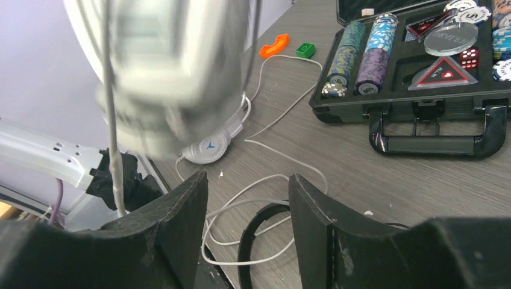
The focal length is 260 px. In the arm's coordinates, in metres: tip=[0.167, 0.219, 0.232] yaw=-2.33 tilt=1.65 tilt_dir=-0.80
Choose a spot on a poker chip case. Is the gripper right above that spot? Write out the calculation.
Poker chip case: pixel (478, 100)
Where the gripper would land: (349, 286)
Offset right in the image ≈ 0.197 m
Offset up in the image ≈ 0.147 m
Image right, in the arm's axes = (cos(yaw), sin(yaw)) = (cos(-2.33), sin(-2.33)) = (-0.688, -0.725)
Image up, in the arm's axes = (-sin(yaw), cos(yaw)) = (0.725, -0.688)
Move = offset right × image right + offset up × image up = 0.197 × (-0.688, -0.725) + 0.147 × (0.725, -0.688) = (-0.029, -0.244) m
Target = tip + move = (0.167, 0.219) + (-0.029, -0.244) = (0.138, -0.025) m
Distance to move = √((-0.029)² + (-0.244)²) = 0.246 m
Lined up (within 0.02 m)? 0.246 ≥ 0.02, so no
